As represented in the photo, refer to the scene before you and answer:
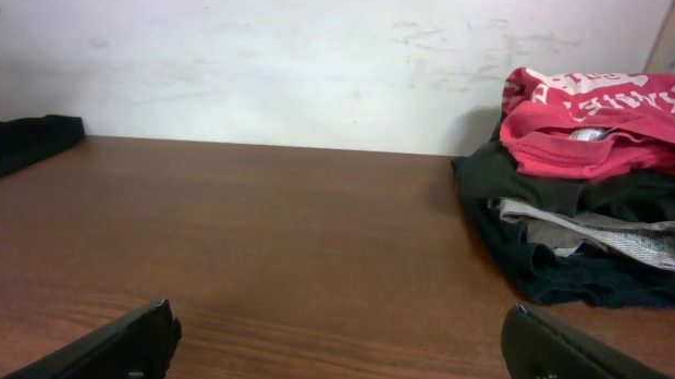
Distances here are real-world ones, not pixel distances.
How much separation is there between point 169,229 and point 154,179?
15.5cm

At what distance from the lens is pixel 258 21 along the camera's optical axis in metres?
0.554

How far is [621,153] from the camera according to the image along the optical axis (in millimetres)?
320

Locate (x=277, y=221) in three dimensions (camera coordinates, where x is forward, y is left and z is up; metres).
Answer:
(0.441, 0.075, -0.040)

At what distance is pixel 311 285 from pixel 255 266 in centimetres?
6.8

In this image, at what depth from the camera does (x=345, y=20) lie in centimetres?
53.3

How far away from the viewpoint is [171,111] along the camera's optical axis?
2.162ft

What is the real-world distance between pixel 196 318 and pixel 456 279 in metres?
0.247

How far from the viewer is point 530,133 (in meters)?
0.357

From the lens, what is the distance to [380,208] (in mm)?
468

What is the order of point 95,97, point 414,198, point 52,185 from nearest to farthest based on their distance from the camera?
point 414,198, point 52,185, point 95,97

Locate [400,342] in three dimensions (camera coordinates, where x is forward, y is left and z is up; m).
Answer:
(0.287, -0.051, -0.125)

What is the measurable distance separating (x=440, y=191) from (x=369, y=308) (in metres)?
0.245

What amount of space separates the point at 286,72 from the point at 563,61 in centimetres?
42.2

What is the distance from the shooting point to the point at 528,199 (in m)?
0.350

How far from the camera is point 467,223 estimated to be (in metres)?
0.433

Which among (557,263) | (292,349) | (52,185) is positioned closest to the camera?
(292,349)

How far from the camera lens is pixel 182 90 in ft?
2.081

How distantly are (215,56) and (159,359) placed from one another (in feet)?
1.949

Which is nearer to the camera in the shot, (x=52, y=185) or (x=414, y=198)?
(x=414, y=198)

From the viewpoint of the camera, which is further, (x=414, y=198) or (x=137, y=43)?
(x=137, y=43)

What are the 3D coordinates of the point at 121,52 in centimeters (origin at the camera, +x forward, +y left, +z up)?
(61.8, 38.0, 24.0)

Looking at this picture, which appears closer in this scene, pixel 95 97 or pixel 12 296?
pixel 12 296
